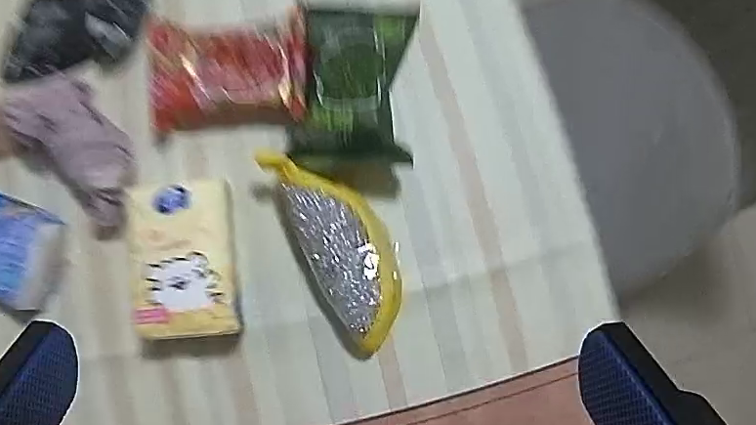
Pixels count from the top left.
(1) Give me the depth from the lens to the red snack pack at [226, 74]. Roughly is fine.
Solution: approx. 375 millimeters
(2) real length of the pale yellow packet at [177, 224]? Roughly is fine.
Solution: approx. 90 millimeters
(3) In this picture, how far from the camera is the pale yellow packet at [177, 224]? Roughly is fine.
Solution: approx. 343 millimeters
